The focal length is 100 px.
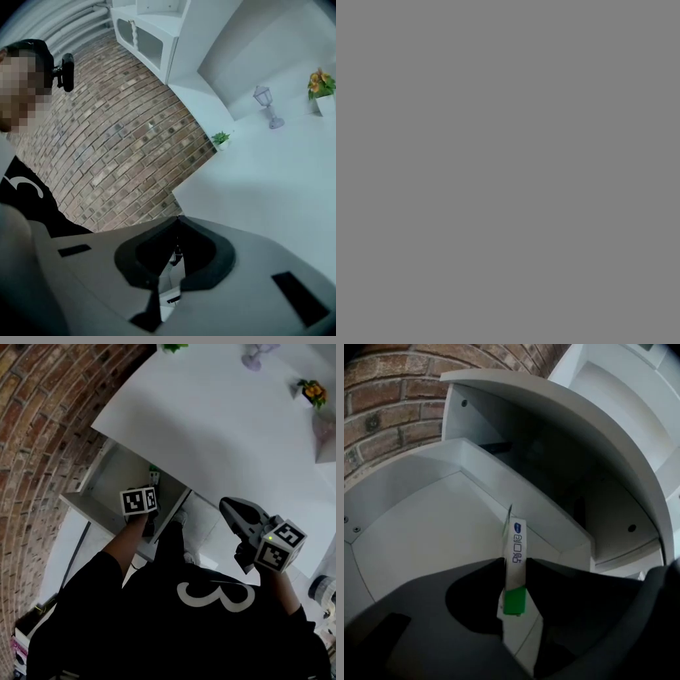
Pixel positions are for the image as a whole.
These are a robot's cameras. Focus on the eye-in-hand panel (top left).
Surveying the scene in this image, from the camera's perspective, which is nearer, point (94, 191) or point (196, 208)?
point (196, 208)

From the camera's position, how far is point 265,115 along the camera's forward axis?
317mm

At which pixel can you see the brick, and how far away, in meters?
[125, 152], 0.592 meters

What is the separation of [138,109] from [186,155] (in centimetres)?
44.1

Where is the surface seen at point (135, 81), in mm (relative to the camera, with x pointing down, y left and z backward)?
(-608, 245, -561)

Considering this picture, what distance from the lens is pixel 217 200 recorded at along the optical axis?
0.24 meters

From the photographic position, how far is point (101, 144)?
1.862ft

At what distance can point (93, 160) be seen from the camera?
0.57 m

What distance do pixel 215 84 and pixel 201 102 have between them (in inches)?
7.10

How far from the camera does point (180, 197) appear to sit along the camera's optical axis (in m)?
0.40

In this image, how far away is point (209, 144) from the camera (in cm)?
66.2

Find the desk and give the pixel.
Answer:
(295, 191)

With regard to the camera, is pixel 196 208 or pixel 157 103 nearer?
pixel 196 208

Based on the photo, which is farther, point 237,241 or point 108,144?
point 108,144

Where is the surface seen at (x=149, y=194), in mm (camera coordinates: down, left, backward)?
(175, 122, -629)

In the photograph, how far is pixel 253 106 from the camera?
0.37 m

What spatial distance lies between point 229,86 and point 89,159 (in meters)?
0.97

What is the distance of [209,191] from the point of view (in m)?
0.30

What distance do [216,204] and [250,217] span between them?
9.6 cm
